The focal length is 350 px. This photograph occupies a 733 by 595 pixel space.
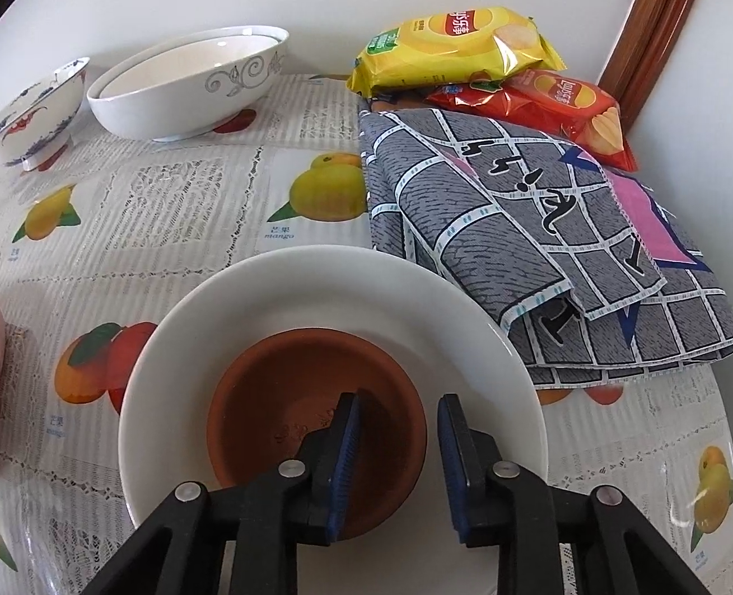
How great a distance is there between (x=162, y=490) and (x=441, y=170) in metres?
0.159

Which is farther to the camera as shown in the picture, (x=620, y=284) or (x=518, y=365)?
(x=620, y=284)

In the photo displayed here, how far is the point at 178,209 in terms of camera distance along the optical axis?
20.1cm

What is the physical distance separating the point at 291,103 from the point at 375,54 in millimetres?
93

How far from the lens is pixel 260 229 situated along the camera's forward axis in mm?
195

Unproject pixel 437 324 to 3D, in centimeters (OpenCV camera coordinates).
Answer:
(2.3, 0.9, 11.1)

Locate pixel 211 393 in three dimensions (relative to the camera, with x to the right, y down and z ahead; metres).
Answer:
(-0.052, 0.031, 0.103)

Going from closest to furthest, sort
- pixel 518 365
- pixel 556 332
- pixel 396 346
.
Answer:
1. pixel 518 365
2. pixel 396 346
3. pixel 556 332

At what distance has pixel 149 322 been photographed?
155 millimetres

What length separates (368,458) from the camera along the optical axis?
4.19 inches

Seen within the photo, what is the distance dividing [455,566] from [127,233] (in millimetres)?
246

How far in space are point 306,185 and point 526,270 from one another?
15.9 centimetres

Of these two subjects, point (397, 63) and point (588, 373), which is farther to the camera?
point (397, 63)

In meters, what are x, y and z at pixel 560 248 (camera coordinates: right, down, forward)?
(0.107, -0.028, 0.168)

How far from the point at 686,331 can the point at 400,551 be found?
0.685 feet

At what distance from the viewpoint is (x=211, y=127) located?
25.4 centimetres

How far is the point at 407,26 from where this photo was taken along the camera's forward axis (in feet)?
0.846

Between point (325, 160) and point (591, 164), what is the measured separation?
19.0 cm

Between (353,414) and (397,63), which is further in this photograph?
(397,63)

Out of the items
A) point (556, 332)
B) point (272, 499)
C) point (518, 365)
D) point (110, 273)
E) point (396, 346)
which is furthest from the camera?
point (110, 273)

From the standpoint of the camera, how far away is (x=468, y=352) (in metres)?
0.106

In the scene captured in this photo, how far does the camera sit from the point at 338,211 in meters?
0.210

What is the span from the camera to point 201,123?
0.747 ft
